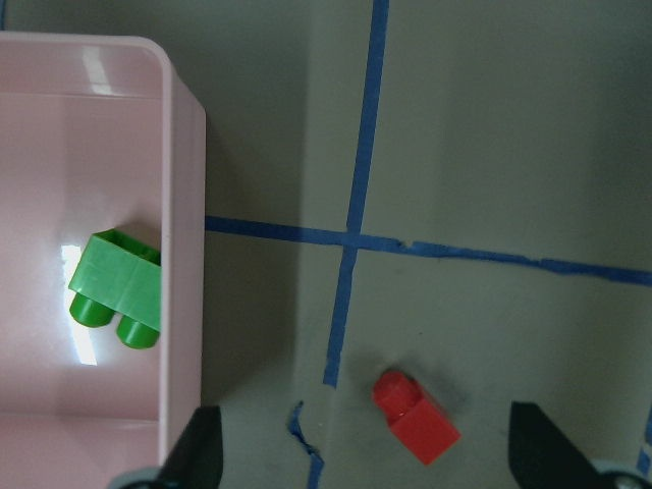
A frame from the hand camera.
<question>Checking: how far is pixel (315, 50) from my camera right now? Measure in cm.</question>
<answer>30.2 cm</answer>
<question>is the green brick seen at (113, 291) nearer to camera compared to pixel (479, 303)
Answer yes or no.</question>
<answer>Yes</answer>
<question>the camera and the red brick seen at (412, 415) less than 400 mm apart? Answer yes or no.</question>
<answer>Yes</answer>
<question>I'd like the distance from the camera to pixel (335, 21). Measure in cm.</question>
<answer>29.9 cm</answer>
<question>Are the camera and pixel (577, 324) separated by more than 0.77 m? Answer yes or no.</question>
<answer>No</answer>
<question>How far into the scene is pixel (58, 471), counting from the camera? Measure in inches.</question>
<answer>11.0 in</answer>
